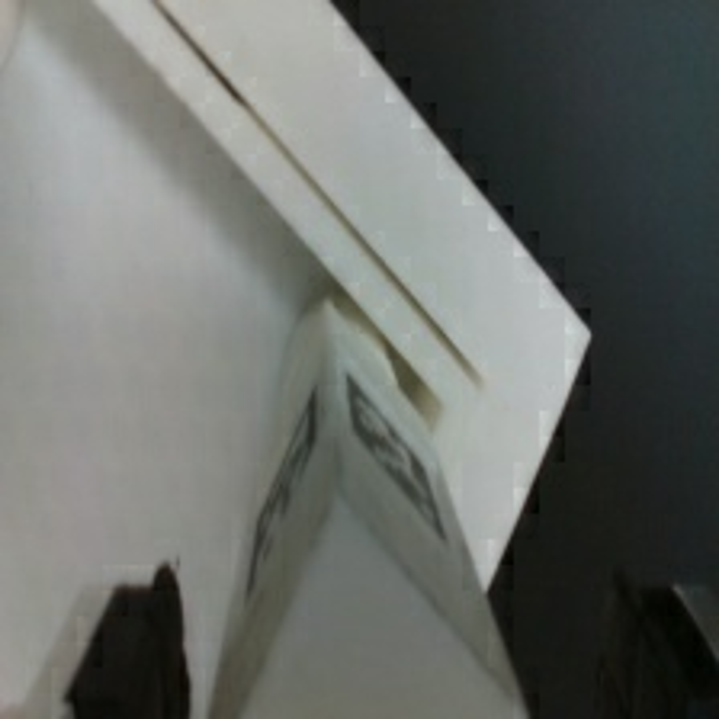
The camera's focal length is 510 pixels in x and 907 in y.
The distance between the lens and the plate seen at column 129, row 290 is 5.7 in.
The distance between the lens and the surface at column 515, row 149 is 6.0 in.
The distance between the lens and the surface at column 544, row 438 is 5.3 in.
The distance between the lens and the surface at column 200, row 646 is 6.3 in.
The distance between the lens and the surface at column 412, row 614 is 2.5 in.
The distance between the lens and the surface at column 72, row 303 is 5.6 in.
